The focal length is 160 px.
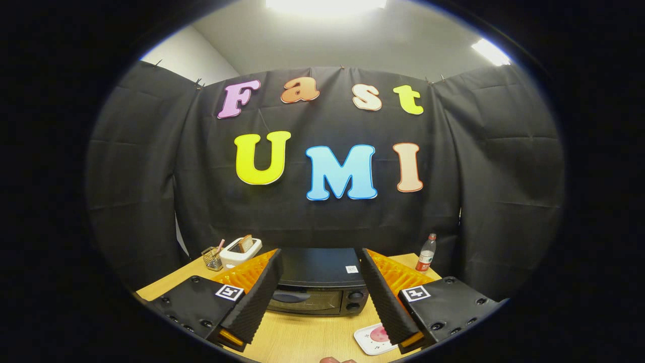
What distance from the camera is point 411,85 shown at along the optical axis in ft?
2.64

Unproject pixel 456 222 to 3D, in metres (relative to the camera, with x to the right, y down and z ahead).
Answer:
(0.770, 0.259, 0.708)

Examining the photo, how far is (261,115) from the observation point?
2.543 ft

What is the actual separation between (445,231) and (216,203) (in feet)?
4.42

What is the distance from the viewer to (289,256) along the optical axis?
1.504ft

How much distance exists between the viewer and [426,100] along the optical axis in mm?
797

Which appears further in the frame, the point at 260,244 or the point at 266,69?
the point at 266,69

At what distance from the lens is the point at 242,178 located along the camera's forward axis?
75.8 centimetres

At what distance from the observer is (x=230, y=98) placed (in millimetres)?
766

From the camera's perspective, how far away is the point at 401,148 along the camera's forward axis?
2.575ft

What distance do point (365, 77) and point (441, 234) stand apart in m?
1.22

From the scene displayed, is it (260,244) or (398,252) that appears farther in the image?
(398,252)

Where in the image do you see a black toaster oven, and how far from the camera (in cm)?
(317, 288), 28.8 cm

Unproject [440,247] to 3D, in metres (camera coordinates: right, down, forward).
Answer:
(0.676, 0.436, 0.718)

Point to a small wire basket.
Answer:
(212,257)

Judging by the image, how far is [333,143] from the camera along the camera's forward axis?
2.567ft

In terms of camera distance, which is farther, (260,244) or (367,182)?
(367,182)

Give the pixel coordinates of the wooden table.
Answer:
(312, 337)

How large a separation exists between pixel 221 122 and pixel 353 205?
3.106 ft

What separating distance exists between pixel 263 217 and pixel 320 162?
42.3 centimetres

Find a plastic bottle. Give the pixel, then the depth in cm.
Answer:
(426,253), 48.2 cm
